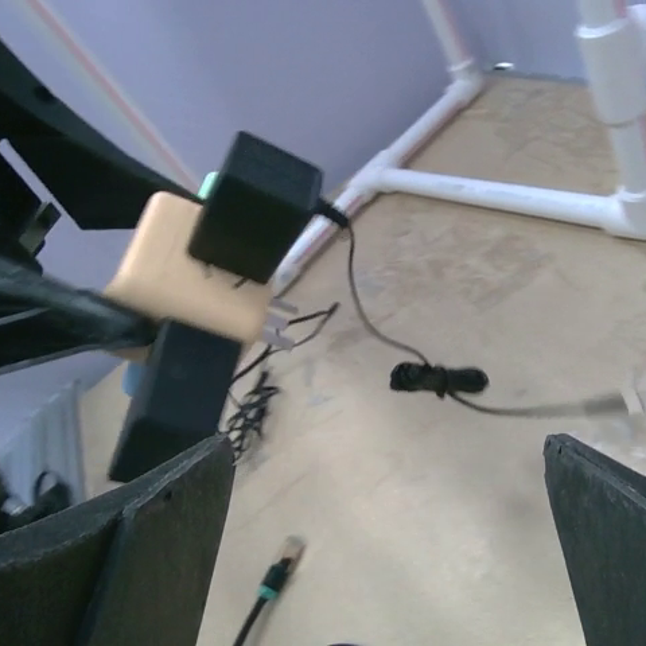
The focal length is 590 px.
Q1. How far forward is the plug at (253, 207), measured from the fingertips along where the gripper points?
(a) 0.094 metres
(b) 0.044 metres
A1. a

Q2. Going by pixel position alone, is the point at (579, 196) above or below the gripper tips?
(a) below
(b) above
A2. b

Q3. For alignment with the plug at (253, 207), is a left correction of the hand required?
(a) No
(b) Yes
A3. b

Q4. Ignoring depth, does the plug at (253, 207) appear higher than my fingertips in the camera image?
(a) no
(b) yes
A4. b

